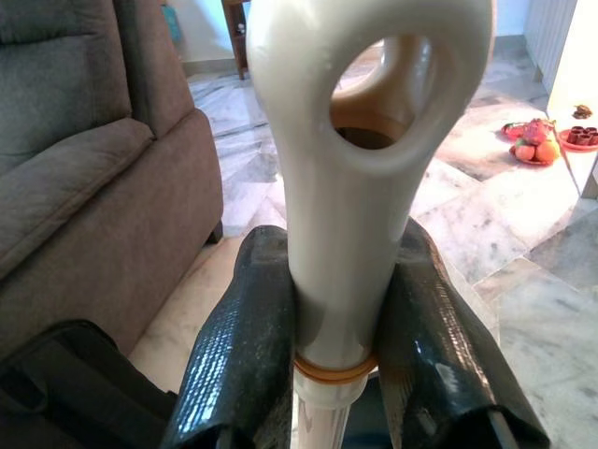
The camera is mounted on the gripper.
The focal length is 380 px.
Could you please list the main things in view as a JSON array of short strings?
["white handle with a looped top", "black gripper fingers", "brownish-grey sofa", "marble-patterned floor", "red and orange fruit-like items", "red plate with dark items", "black fabric item"]

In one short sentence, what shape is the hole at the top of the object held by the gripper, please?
The hole is oval.

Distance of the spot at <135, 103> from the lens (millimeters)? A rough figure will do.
That's 876 mm.

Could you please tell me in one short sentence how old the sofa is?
I'm sorry, but the sofa's age can't be told from this photo.

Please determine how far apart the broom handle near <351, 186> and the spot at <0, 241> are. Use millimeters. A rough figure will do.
I get 734 mm.

